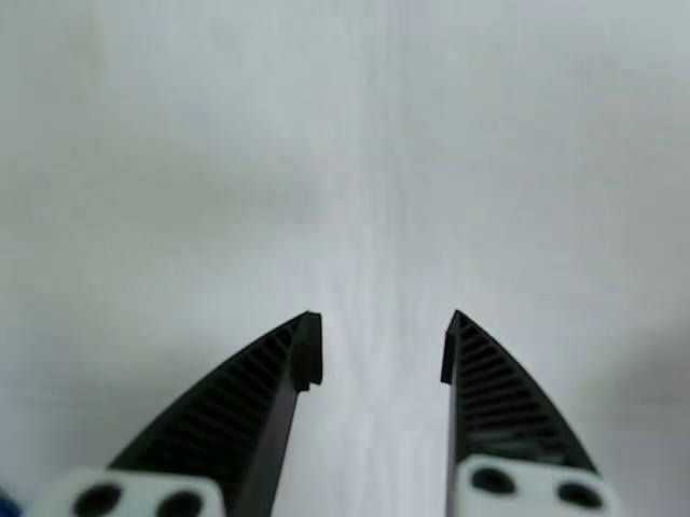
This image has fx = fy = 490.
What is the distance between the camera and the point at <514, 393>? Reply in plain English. The distance between the lens and the point at <514, 393> is 9.7 cm.
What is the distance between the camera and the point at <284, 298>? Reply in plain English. The distance between the lens and the point at <284, 298> is 19.7 cm.
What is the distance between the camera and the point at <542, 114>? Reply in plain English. The distance between the lens and the point at <542, 114> is 17.8 cm.
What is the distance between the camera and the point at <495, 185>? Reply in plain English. The distance between the lens and the point at <495, 185> is 18.3 cm.
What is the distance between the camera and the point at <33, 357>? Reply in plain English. The distance between the lens and the point at <33, 357> is 21.1 cm.
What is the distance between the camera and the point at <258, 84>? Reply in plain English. The distance between the lens and the point at <258, 84> is 18.6 cm.
